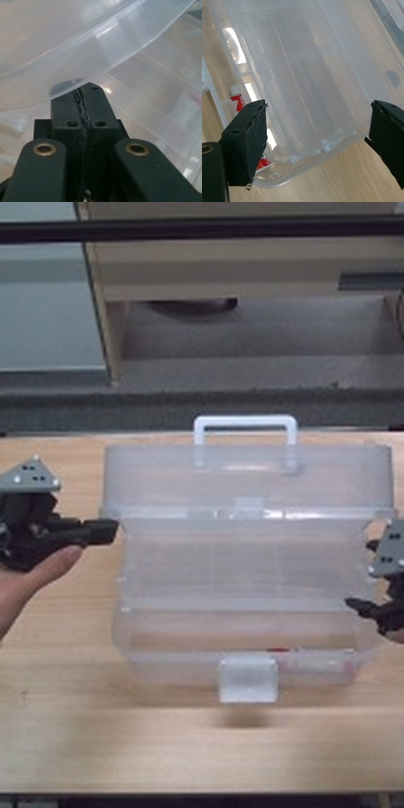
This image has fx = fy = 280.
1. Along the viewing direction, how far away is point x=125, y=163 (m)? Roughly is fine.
0.07 m
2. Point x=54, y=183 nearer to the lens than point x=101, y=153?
Yes
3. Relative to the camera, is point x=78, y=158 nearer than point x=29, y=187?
No
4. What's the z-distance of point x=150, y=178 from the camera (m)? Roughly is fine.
0.07 m
